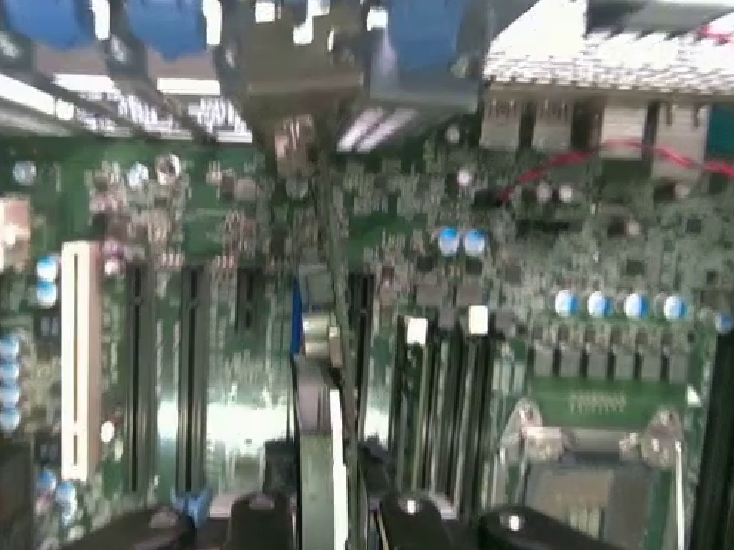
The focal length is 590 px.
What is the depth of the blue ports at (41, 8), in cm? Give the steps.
True size: about 1.3 cm
Edges: (5, 8), (89, 8)
Size in the image = 89 - 5 = 84 px
Distance from the camera = focal length * true size / size in the image = 590 * 1.3 / 84 = 9.1 cm
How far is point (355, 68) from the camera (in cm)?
10.5
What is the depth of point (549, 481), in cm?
22.7
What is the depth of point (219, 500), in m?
0.226
